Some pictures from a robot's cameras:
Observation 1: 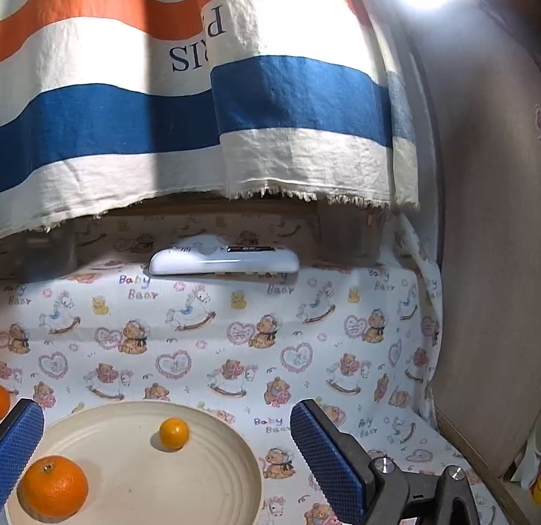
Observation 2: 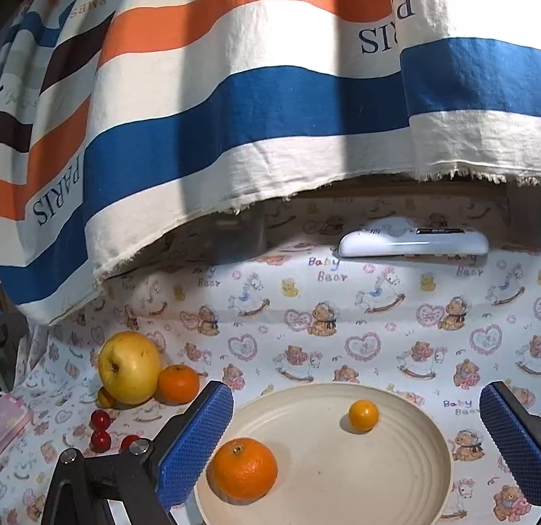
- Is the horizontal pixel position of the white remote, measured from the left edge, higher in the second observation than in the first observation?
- yes
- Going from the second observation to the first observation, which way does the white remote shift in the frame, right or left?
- left
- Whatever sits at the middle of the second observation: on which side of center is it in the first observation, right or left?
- left
